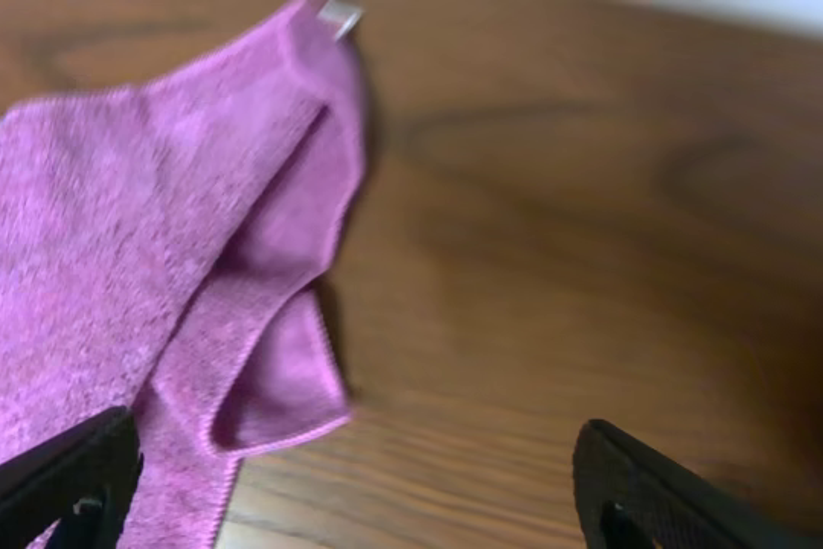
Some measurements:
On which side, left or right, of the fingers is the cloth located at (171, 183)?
left
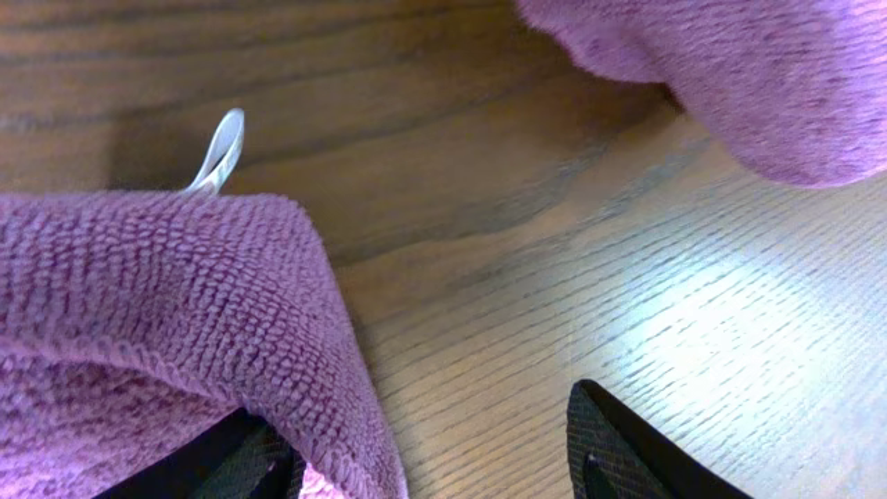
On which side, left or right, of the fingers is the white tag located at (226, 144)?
left
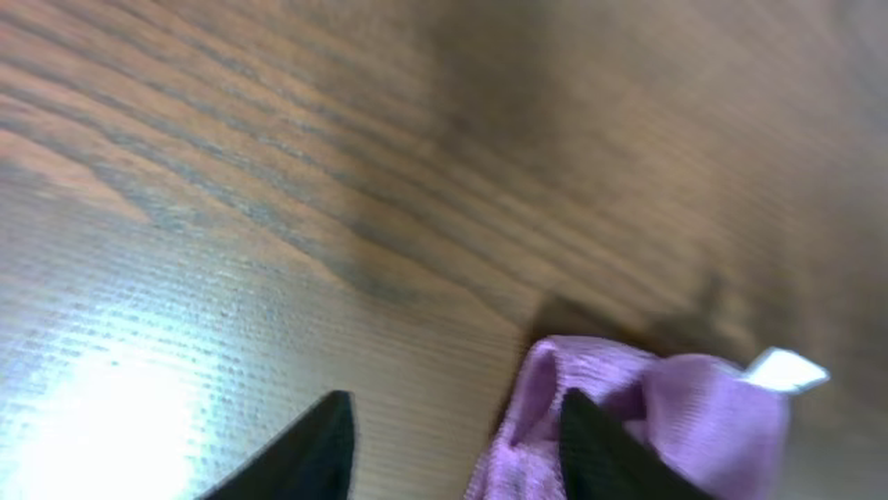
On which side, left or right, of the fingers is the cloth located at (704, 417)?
right
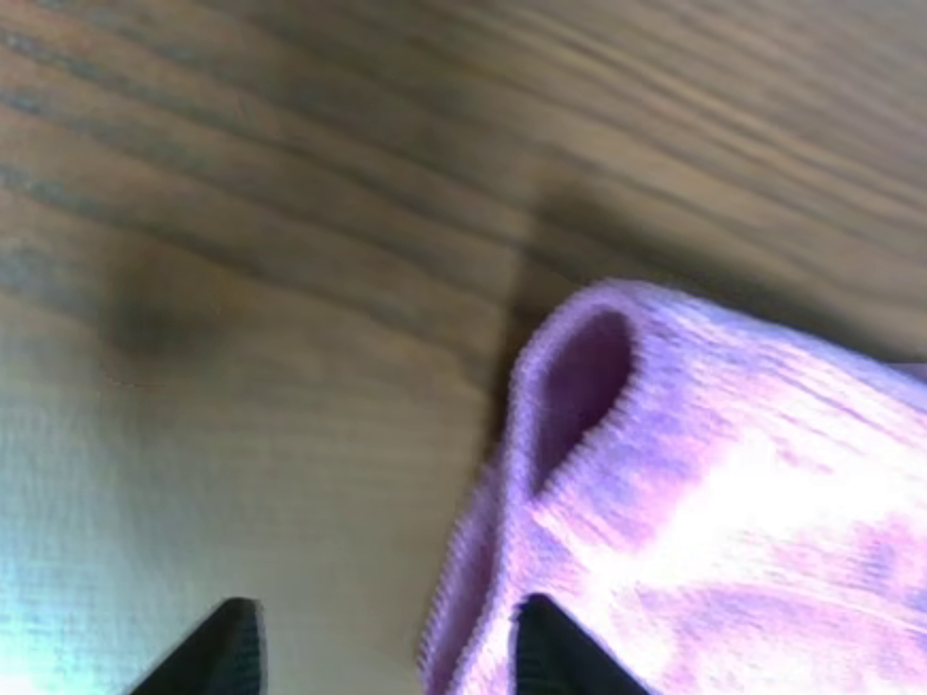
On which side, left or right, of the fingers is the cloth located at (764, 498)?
right
